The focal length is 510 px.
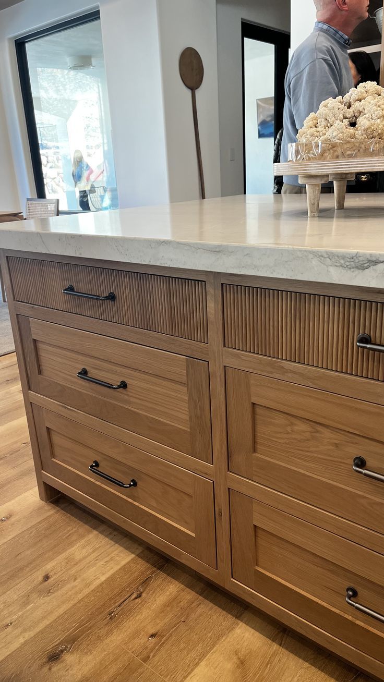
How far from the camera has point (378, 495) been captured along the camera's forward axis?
0.81 metres

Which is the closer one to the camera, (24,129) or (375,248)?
(375,248)

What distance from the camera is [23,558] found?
4.59 ft

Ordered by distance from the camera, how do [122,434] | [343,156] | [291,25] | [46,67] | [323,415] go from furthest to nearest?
[46,67], [291,25], [122,434], [343,156], [323,415]

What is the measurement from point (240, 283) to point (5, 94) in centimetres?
555

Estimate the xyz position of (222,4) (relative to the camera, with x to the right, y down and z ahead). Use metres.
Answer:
(0.25, -2.82, 4.25)

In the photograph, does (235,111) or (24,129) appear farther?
(24,129)

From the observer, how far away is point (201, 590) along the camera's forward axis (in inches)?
49.1

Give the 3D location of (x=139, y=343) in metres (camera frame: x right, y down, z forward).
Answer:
(-0.12, 0.01, 1.10)

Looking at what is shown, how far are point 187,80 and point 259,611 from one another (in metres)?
3.93

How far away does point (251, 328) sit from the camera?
2.90 ft

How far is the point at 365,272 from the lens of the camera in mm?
683

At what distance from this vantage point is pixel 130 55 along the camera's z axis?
3941 mm

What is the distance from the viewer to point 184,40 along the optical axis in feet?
13.0

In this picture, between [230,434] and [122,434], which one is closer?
[230,434]

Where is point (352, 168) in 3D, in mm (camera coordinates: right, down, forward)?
(304, -326, 955)

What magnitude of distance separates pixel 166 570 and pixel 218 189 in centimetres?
382

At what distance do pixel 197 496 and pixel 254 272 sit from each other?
0.55m

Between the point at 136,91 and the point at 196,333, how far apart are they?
363 cm

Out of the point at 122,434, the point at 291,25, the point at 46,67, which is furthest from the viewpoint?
the point at 46,67

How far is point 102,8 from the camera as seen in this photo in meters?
4.07

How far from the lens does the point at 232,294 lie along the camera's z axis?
0.89m

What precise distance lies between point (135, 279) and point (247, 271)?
12.3 inches
